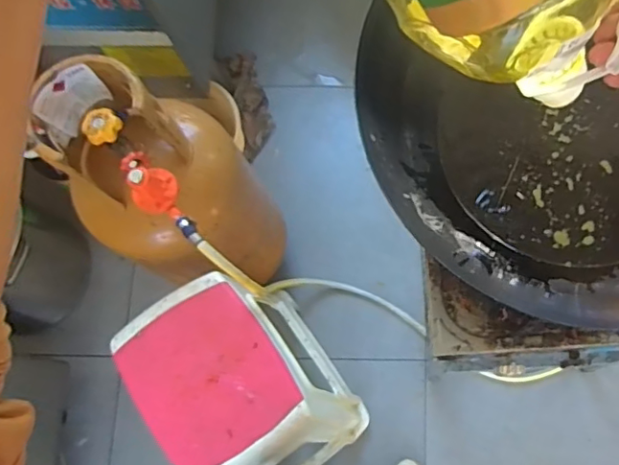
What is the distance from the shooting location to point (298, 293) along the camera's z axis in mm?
1478

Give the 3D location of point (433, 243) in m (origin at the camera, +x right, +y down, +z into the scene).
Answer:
(0.147, 0.013, 0.620)

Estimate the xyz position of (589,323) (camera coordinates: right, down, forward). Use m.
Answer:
(0.314, 0.101, 0.551)

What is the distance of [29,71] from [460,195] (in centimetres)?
57.3

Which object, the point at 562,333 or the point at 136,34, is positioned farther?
the point at 136,34

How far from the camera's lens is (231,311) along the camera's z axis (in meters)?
1.004

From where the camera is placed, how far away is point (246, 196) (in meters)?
1.176

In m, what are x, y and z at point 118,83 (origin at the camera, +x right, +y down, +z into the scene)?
(-0.303, -0.238, 1.024)

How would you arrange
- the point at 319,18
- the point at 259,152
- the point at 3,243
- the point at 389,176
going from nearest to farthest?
the point at 3,243 < the point at 389,176 < the point at 259,152 < the point at 319,18

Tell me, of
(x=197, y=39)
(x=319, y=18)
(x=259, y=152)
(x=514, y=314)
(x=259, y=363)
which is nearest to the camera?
(x=514, y=314)

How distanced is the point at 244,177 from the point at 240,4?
1101 mm

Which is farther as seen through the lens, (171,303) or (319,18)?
(319,18)

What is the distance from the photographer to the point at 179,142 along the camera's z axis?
1.025 meters

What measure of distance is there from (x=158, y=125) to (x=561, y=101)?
27.29 inches

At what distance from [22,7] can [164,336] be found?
0.842 m

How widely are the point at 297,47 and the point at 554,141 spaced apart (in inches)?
56.85

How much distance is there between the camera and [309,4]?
197.2 centimetres

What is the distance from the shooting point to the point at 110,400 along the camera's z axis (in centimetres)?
151.3

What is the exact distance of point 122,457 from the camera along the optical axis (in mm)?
1459

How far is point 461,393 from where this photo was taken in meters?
1.323

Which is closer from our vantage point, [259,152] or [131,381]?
[131,381]

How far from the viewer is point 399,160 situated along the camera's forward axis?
691 millimetres

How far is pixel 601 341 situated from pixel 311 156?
3.576ft
